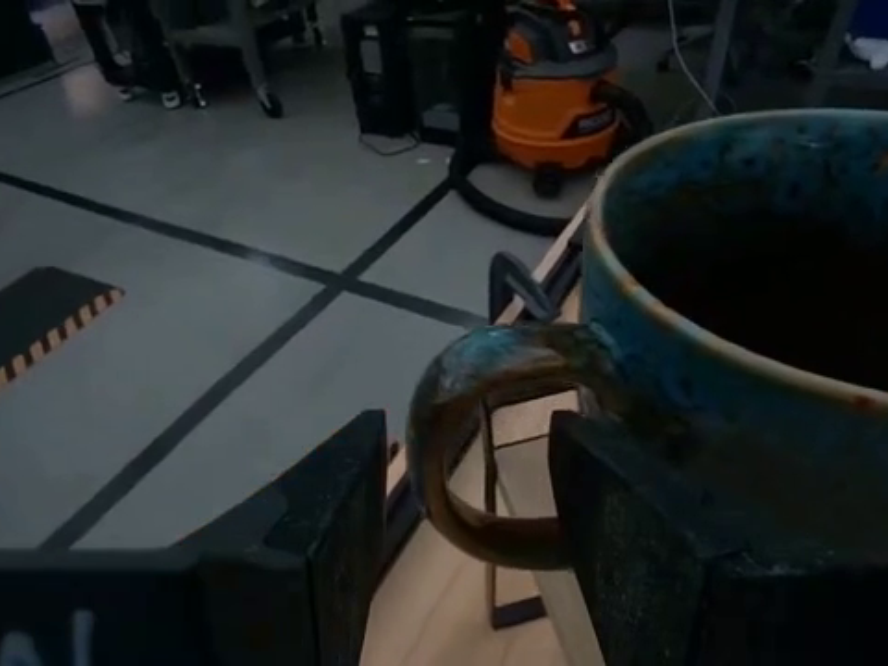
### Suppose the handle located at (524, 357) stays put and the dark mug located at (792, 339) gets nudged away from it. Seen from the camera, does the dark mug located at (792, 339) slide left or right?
right

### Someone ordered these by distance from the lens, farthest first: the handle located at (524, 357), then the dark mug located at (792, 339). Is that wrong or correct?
wrong

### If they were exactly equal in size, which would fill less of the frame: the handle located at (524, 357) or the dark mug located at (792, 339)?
the dark mug

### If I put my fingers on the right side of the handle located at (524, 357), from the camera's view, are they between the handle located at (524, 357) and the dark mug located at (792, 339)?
yes

